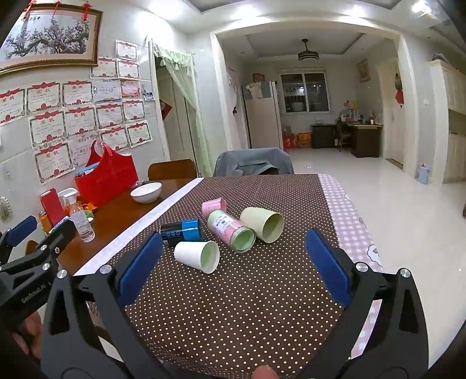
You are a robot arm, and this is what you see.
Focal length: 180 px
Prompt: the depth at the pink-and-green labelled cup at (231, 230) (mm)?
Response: About 399 mm

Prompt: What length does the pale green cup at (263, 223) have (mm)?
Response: About 119 mm

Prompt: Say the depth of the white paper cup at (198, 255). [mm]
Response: About 331 mm

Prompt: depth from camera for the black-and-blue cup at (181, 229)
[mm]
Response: About 436 mm

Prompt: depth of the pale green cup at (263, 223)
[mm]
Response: About 397 mm

